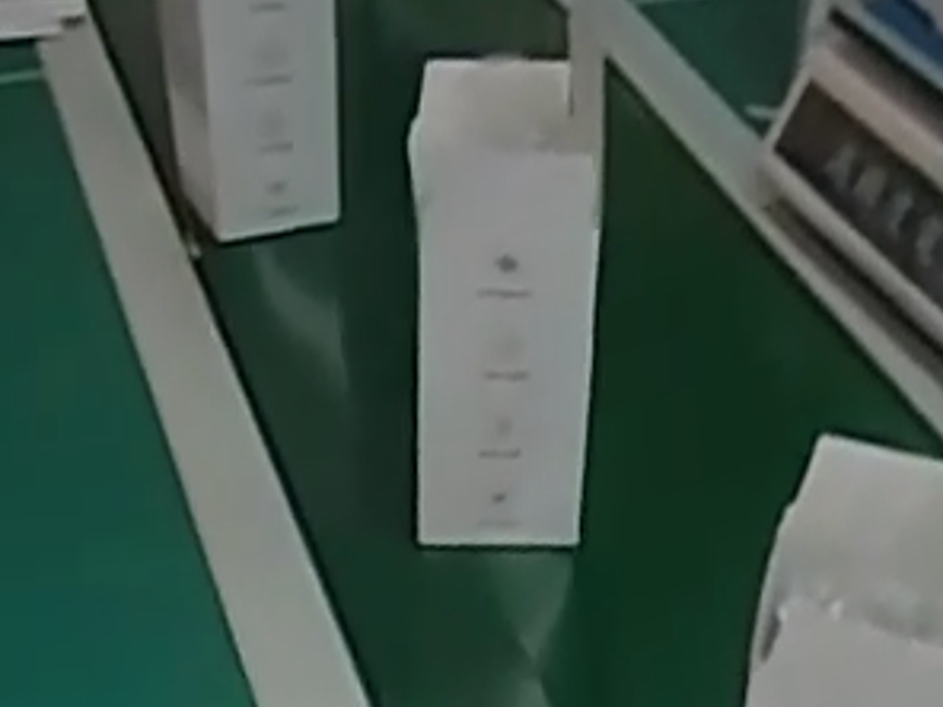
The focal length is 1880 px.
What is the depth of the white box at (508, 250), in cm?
80.5
